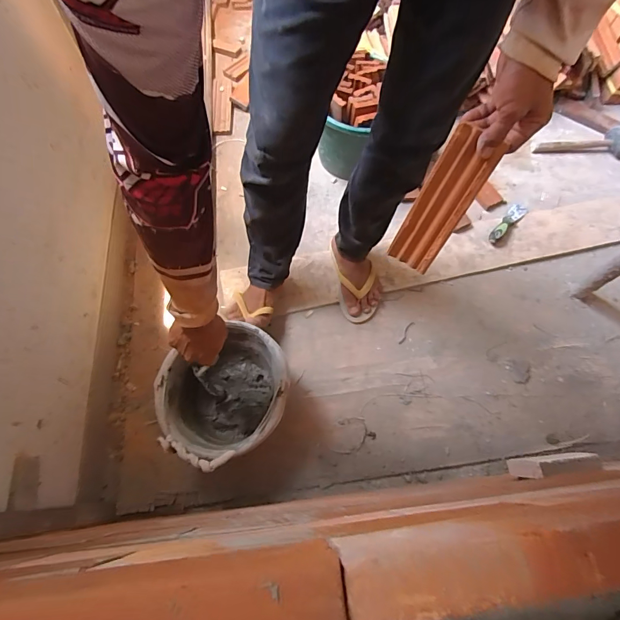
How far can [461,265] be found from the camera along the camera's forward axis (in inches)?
40.13

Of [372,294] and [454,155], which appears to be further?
[372,294]

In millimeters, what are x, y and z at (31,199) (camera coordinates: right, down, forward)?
(-474, -188, 652)

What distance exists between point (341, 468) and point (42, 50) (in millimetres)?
1004

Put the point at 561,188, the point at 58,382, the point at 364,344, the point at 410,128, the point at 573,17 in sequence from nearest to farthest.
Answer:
the point at 573,17 → the point at 410,128 → the point at 58,382 → the point at 364,344 → the point at 561,188

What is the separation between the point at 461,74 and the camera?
53.8 cm

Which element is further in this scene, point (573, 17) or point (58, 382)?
point (58, 382)

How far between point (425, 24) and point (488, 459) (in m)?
0.796

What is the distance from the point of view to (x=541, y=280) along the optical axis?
39.89 inches

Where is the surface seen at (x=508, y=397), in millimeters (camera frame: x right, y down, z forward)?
(456, 202, 877)

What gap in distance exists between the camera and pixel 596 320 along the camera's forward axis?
3.164ft

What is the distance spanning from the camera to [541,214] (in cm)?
110.8

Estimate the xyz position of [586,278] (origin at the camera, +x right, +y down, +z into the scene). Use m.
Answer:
(0.720, -0.083, 0.996)

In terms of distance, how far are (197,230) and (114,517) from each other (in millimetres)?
630

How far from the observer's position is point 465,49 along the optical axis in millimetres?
510

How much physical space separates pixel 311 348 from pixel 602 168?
3.520 ft

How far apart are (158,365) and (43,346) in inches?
11.19

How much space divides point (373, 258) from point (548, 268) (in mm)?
471

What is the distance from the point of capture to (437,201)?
49.7cm

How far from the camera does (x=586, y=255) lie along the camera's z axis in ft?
3.370

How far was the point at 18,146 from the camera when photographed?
641 millimetres

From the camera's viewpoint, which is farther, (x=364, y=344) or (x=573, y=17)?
(x=364, y=344)

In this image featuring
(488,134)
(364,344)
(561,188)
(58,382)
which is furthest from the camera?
(561,188)
